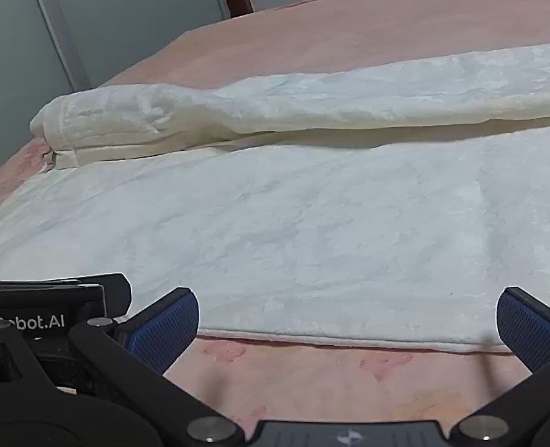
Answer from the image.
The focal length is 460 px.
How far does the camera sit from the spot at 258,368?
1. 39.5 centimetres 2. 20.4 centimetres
2
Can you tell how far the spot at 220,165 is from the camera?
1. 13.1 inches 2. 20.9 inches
1
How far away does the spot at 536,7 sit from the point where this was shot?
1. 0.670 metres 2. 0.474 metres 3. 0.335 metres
2
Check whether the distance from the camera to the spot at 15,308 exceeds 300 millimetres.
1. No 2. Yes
1
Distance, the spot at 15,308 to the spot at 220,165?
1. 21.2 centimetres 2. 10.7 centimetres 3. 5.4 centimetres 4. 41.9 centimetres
1
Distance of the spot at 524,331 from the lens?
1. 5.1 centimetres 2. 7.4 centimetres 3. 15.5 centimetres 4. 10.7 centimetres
4
